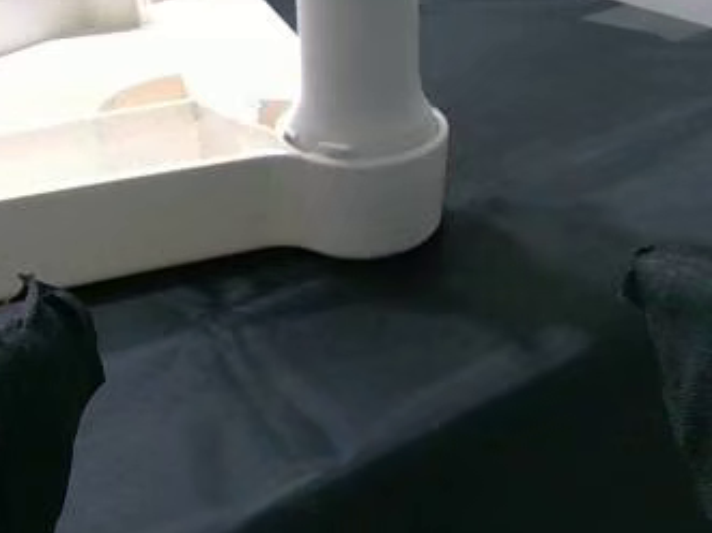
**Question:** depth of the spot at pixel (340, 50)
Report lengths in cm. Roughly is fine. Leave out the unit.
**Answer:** 26

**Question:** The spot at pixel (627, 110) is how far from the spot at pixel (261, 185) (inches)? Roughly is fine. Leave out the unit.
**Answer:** 7

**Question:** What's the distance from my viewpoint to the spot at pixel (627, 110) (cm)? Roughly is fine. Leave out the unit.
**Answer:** 36

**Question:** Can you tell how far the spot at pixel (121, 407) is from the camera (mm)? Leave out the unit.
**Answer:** 227

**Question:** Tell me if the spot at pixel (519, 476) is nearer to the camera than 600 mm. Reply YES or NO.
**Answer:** YES

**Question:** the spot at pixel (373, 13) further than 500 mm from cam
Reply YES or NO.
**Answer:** NO

